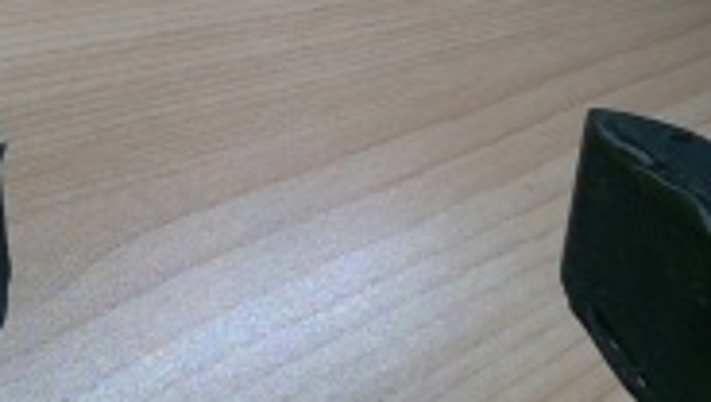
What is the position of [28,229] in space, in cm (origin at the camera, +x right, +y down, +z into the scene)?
(-6.5, 0.6, 15.9)

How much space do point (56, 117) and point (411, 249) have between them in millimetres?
84

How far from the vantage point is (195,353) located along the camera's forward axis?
0.157 meters

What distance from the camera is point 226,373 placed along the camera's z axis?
0.157m

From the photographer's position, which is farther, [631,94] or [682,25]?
[682,25]

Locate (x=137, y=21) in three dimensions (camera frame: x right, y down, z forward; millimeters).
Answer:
(-54, -45, 202)

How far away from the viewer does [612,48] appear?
0.265 metres

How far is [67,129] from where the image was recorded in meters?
0.176

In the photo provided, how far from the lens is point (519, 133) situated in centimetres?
22.7

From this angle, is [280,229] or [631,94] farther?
[631,94]

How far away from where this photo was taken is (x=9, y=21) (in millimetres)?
187

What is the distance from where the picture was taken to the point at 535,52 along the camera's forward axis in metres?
0.250

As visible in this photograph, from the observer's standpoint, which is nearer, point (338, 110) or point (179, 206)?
point (179, 206)

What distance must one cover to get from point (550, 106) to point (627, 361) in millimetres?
145

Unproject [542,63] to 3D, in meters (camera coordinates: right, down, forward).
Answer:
(0.052, -0.039, 0.248)

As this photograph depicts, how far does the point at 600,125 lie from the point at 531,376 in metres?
0.091

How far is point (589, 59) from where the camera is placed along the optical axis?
258 millimetres

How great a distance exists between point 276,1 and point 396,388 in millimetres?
109

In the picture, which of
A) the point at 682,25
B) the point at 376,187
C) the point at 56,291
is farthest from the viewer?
the point at 682,25

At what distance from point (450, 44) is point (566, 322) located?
86 millimetres

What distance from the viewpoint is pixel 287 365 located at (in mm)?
163

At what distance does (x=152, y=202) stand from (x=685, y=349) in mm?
112

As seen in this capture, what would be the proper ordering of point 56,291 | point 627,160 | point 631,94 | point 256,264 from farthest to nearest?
point 631,94, point 256,264, point 56,291, point 627,160
